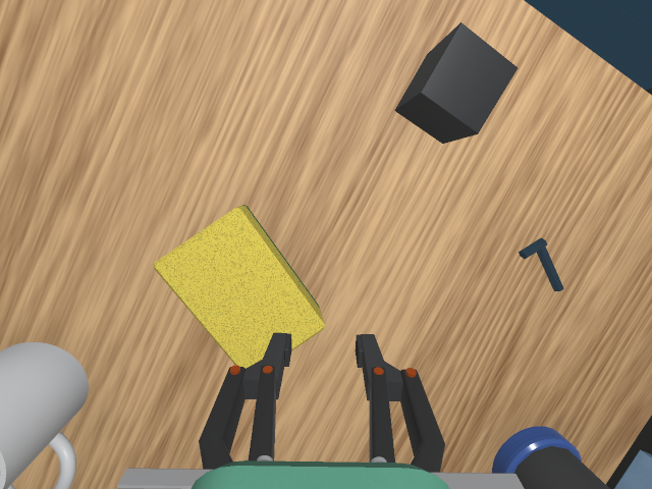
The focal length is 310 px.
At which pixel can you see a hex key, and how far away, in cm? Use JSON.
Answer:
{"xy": [545, 262], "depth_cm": 29.0}

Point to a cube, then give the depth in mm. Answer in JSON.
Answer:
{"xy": [456, 87], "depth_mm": 208}

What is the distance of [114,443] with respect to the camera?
0.275 metres

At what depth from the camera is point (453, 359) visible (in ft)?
0.998

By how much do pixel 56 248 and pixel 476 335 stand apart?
368 mm

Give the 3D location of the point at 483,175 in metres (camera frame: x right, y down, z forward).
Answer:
(0.138, -0.060, 0.275)

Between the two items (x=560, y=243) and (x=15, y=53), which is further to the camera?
(x=560, y=243)

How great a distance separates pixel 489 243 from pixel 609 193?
126 mm

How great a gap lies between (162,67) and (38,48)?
0.081 metres

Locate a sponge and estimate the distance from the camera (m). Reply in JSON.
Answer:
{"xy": [240, 287], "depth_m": 0.223}

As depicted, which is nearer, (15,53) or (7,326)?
(15,53)

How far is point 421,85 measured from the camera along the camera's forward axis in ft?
0.703

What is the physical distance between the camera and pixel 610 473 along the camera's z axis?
35.8 centimetres

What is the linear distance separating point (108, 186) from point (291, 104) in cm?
15.3

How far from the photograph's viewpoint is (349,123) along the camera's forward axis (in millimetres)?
252

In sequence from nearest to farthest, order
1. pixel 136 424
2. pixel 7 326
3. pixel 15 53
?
1. pixel 15 53
2. pixel 7 326
3. pixel 136 424

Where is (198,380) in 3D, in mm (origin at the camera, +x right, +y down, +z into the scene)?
(-112, 119, 274)

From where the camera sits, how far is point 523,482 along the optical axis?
0.992ft

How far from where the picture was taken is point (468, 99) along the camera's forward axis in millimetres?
211

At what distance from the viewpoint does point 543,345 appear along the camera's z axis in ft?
1.033
